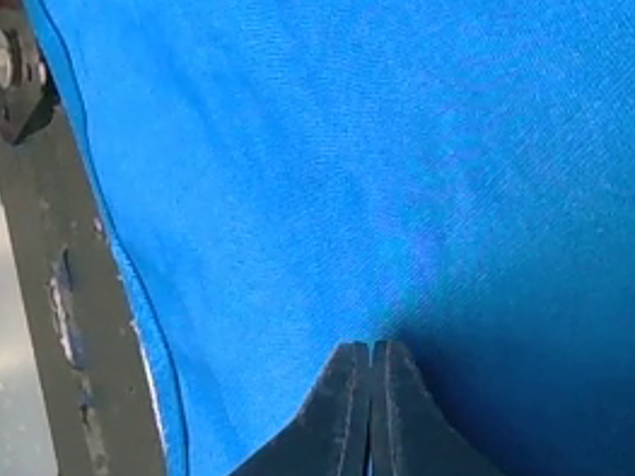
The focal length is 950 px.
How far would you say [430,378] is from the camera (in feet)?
0.471

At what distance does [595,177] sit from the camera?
111mm

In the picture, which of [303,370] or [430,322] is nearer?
[430,322]

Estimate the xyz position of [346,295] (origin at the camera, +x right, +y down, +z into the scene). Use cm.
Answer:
(0.5, 1.0, 16.2)

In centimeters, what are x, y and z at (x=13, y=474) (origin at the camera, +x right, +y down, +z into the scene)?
(-14.3, 11.2, 45.6)

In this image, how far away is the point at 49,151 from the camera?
320 mm

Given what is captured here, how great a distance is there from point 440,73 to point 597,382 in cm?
4.8

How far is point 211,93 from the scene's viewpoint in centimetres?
19.6

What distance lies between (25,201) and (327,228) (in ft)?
0.722

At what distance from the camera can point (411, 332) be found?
0.482 feet

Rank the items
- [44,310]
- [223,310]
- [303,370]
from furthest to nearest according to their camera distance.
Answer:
1. [44,310]
2. [223,310]
3. [303,370]

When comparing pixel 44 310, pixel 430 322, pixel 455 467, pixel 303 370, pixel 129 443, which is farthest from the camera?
pixel 44 310

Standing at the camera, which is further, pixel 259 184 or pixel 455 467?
pixel 259 184

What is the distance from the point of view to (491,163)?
0.127m

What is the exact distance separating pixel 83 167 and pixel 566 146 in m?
0.203

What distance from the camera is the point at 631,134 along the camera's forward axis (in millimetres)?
106

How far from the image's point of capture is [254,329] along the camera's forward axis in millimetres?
194

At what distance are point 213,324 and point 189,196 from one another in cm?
2.9

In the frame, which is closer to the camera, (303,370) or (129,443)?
(303,370)

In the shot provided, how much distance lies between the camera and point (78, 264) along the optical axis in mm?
306

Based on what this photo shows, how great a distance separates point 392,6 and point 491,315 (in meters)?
0.048

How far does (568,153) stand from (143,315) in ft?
0.494

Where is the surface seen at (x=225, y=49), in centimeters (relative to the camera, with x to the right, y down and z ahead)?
(-1.8, -3.7, 18.8)
